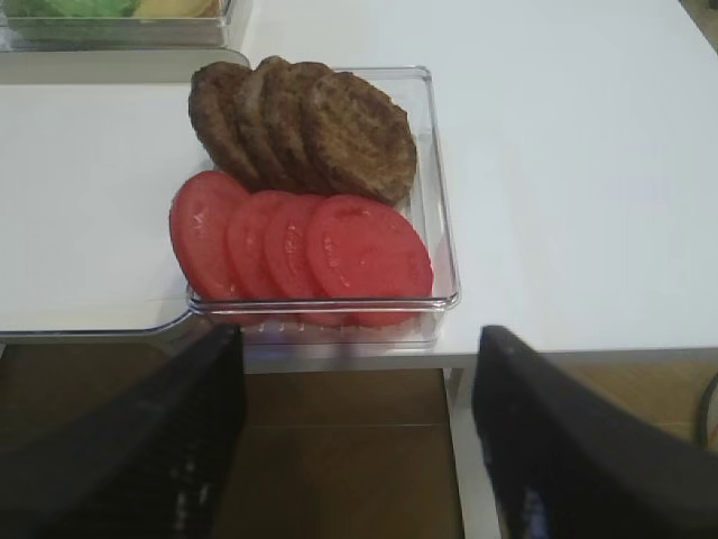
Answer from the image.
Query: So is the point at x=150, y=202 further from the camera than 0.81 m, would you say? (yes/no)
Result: no
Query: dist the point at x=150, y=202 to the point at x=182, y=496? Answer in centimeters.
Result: 31.0 cm
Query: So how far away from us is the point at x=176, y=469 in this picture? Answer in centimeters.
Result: 8.2 cm
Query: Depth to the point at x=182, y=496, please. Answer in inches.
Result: 3.3 in
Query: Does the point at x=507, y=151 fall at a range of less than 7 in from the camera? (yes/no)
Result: no
